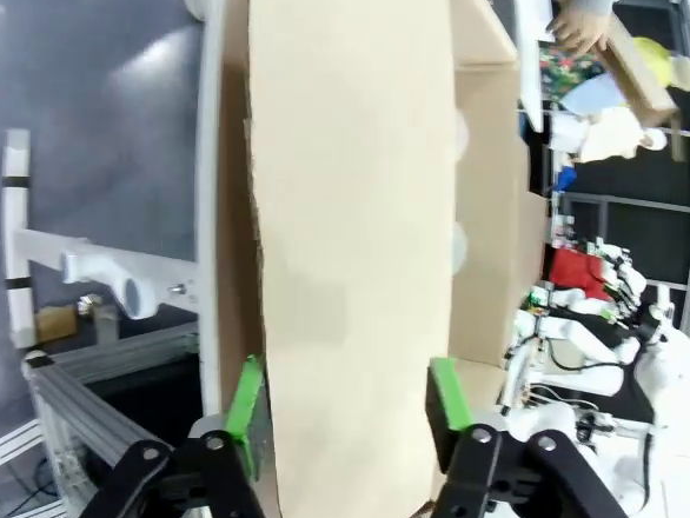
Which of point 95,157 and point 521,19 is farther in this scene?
point 521,19

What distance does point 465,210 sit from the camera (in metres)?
0.53

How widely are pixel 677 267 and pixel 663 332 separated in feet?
13.57

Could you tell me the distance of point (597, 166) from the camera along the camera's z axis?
4295 mm

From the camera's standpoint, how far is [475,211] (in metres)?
0.53

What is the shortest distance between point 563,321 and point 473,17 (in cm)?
220.4

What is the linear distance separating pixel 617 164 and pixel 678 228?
103.2cm

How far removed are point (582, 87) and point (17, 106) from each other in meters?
2.06

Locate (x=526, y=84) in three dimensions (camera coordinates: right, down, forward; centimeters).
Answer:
(58.0, -55.5, 119.6)

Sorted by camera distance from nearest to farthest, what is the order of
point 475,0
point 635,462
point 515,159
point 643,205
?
point 475,0, point 515,159, point 635,462, point 643,205

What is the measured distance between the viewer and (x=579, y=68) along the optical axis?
1.73m

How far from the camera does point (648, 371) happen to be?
2.718 ft

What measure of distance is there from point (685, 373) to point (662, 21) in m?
4.93

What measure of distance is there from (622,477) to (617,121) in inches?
99.10

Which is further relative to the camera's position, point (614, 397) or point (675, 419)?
point (614, 397)

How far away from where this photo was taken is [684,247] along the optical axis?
12.061 ft

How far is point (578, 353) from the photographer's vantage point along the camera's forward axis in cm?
216.4

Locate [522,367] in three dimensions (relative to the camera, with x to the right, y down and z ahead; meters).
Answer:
(1.175, 0.714, 2.600)

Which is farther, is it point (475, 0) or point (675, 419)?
point (675, 419)

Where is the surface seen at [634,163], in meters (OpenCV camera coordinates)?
(3.277, -1.093, 3.980)

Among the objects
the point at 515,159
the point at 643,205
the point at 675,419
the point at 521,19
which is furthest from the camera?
the point at 643,205

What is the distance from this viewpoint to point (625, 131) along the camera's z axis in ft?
8.35

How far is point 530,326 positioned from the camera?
2274mm
